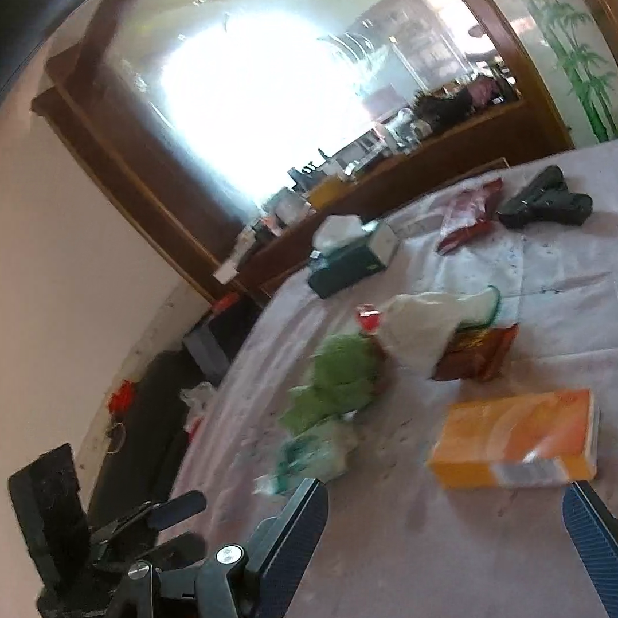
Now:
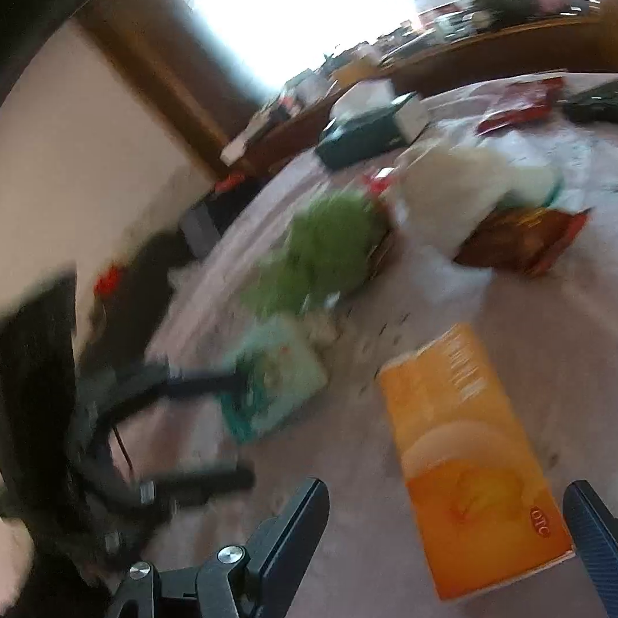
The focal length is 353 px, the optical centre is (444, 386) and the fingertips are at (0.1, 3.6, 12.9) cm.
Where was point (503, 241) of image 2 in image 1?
[462, 359]
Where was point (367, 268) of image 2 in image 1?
[372, 389]
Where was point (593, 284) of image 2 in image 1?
[529, 375]
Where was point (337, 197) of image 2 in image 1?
[340, 336]
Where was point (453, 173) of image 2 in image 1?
[420, 320]
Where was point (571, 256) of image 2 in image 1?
[513, 356]
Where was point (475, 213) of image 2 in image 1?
[439, 344]
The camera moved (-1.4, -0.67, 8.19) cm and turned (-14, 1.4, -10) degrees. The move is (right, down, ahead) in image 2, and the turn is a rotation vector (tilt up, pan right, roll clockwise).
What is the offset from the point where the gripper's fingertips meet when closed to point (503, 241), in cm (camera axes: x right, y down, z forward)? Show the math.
Match in image 1: (462, 359)
Lens distortion: too large to triangulate
Estimated depth ≈ 16.2 cm
Right of the camera ≈ 2.9 cm
Down from the camera ≈ -7.2 cm
Offset = (right, down, depth) - fingertips = (2.9, -7.2, 16.2) - (0.1, 3.6, 12.9) = (2.8, -10.8, 3.3) cm
If I closed now, would that point be between the fingertips? no
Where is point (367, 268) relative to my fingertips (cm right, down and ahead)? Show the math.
Match in image 1: (372, 389)
Lens distortion: too large to triangulate
Estimated depth ≈ 22.4 cm
Right of the camera ≈ -5.1 cm
Down from the camera ≈ -8.0 cm
Offset = (right, down, depth) - fingertips = (-5.1, -8.0, 22.4) - (0.1, 3.6, 12.9) = (-5.2, -11.6, 9.5) cm
If I closed now, would that point be between the fingertips? no
